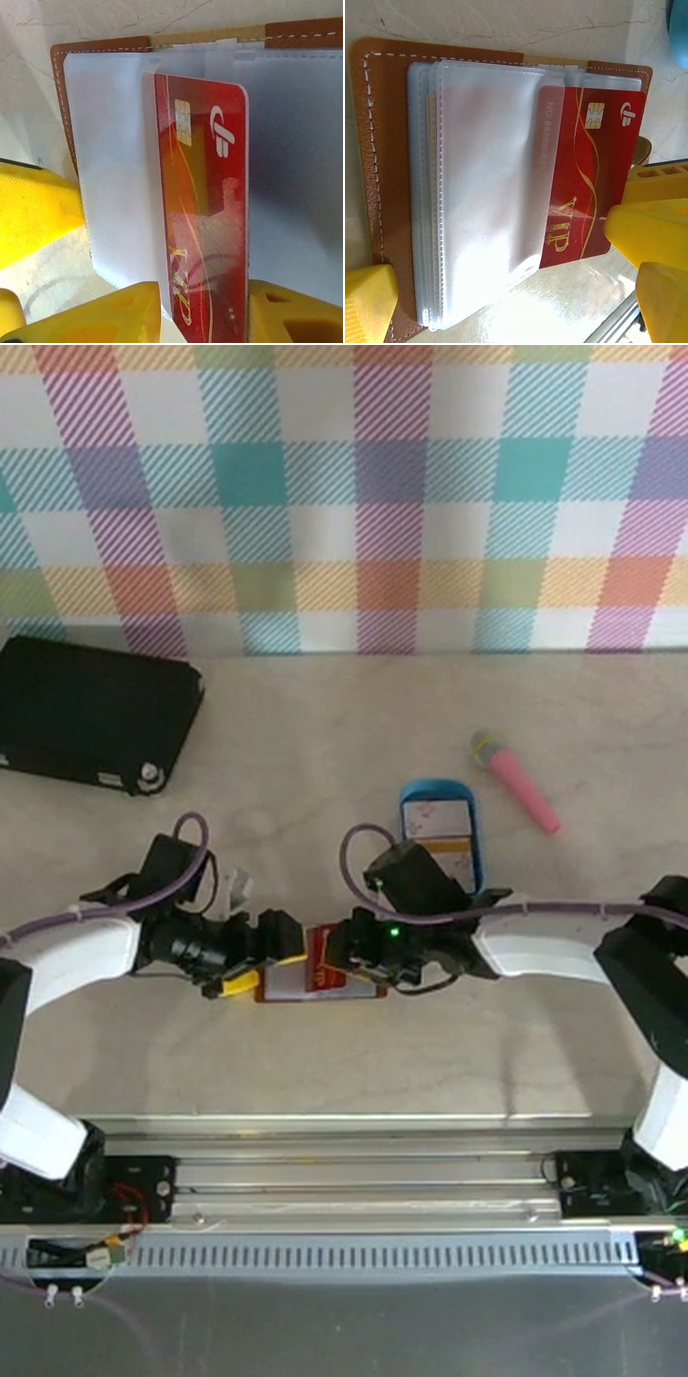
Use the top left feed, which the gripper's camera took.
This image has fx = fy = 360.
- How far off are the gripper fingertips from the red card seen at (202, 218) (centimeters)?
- That's about 2.1 centimeters.
